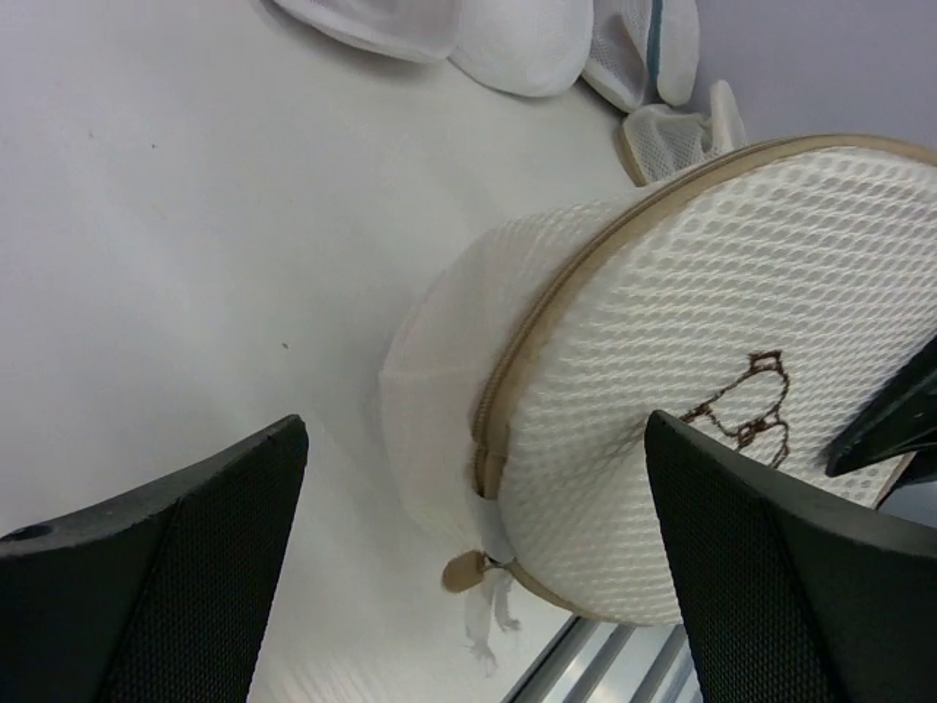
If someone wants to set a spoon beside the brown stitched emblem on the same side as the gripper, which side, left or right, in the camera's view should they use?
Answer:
Left
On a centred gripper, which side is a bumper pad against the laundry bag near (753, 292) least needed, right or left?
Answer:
Left
